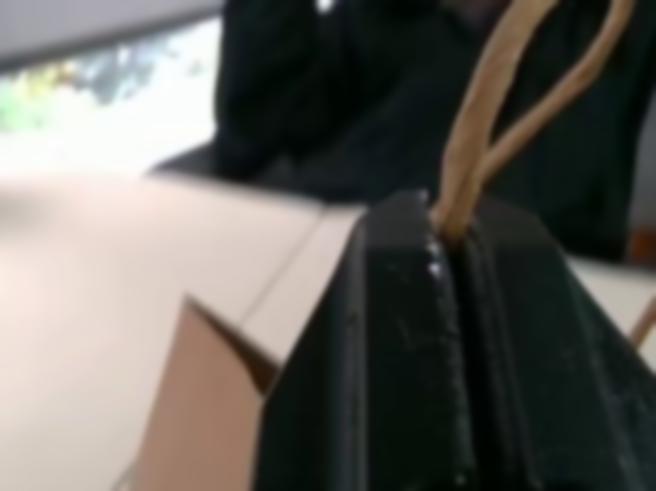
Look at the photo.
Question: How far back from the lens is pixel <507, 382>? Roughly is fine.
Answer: It's roughly 6 cm from the lens.

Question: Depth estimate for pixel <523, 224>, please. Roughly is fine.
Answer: Its depth is about 8 cm.

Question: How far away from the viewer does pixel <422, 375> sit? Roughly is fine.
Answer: The depth is 7 cm.

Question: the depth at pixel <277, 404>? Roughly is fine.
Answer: Pixel <277, 404> sits about 7 cm away.

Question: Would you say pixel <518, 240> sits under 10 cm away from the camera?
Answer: yes

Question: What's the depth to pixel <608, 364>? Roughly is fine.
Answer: About 7 cm.

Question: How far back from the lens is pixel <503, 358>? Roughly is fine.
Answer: The depth is 7 cm.

